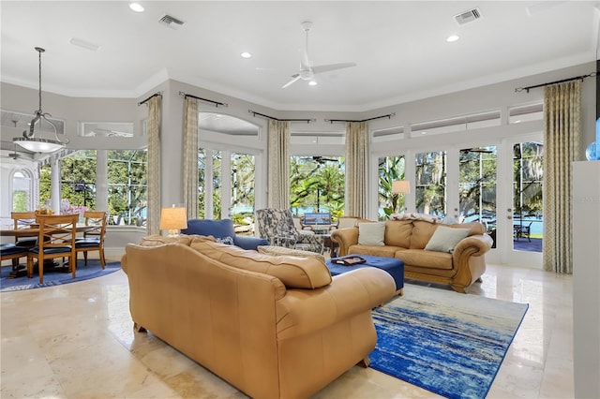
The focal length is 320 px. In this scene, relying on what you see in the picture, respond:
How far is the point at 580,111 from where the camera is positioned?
198 inches

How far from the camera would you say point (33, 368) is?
2.21 metres

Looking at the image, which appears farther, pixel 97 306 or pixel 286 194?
pixel 286 194

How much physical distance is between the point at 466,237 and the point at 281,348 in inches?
138

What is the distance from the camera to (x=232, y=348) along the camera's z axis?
5.95 ft

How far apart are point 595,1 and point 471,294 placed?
11.9 feet

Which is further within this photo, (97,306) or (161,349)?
(97,306)

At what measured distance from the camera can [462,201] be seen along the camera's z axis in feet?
21.0

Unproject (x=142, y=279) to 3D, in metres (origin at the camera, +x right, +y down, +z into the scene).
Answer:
(-1.28, 0.65, 2.63)

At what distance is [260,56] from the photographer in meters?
5.05

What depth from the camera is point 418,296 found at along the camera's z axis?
3.81 metres

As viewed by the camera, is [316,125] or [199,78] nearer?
[199,78]

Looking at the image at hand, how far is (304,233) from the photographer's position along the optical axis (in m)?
5.96

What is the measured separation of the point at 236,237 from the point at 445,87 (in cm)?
492

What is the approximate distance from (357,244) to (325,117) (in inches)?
142

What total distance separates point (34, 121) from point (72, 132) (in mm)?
1661

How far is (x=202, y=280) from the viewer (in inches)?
77.2

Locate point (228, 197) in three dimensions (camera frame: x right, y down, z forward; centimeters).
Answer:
(-152, -5, 684)

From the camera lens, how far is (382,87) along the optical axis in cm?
643

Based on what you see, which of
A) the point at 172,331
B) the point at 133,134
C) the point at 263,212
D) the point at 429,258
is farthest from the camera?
the point at 133,134

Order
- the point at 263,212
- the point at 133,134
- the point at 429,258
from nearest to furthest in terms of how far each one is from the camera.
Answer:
the point at 429,258, the point at 263,212, the point at 133,134

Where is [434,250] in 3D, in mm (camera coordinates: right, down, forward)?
(1809, 687, 4352)

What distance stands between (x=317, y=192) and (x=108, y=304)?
5334mm
